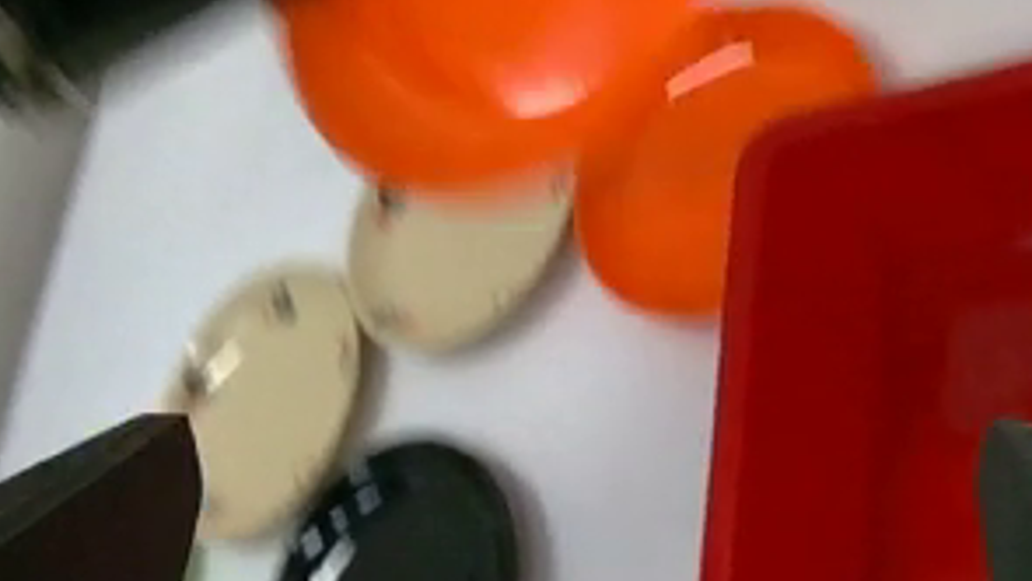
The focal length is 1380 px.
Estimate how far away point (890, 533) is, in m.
0.486
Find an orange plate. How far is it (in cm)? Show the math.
Position in the image: (760, 61)
Opposite edges: (613, 288), (810, 8)
Size in pixels = √((810 - 613)² + (288 - 8)²) = 342 px
Physical size ≈ 14.8 cm
Depth = focal length · physical size / size in pixels = 1380 · 14.8 / 342 = 59.7 cm
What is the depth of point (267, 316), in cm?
74.9
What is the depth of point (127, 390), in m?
0.813
